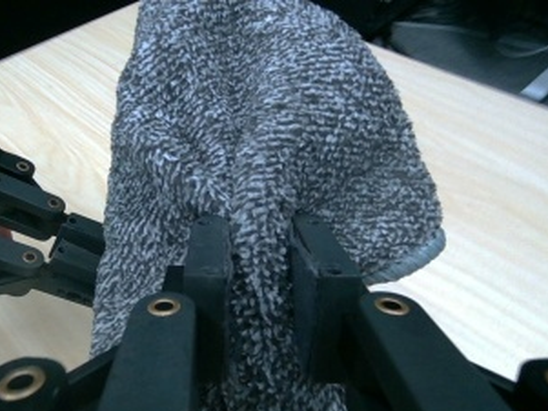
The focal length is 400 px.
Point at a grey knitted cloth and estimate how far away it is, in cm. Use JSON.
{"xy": [264, 119], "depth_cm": 10.1}
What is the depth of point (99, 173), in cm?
33.1
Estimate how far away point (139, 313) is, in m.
0.066
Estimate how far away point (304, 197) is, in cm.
10.1
